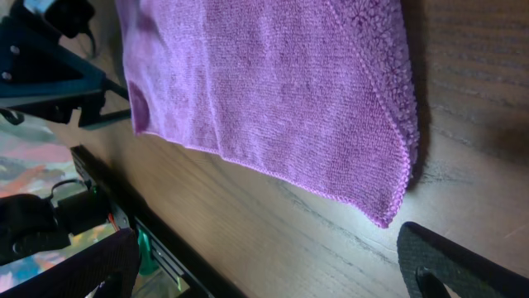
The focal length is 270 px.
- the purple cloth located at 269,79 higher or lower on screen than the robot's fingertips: Higher.
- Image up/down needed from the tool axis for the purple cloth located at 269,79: Up.
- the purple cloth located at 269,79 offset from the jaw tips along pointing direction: 4 inches.
